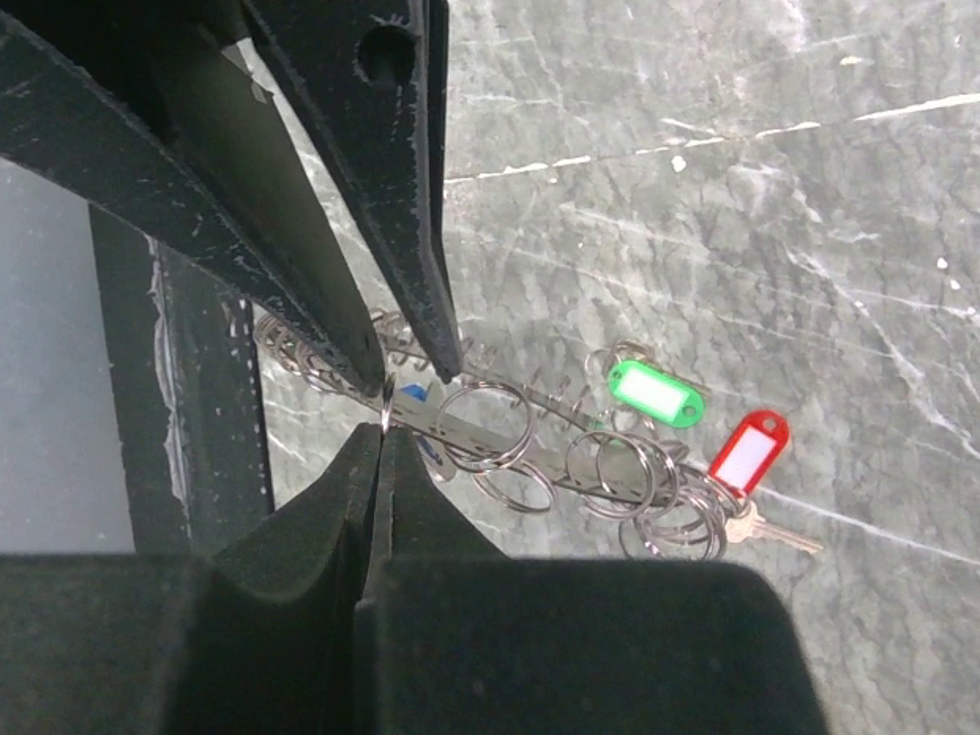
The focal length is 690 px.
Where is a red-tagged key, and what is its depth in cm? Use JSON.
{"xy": [761, 436], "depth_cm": 33.3}
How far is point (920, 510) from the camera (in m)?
0.314
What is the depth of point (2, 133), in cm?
8.0
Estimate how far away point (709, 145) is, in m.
0.330
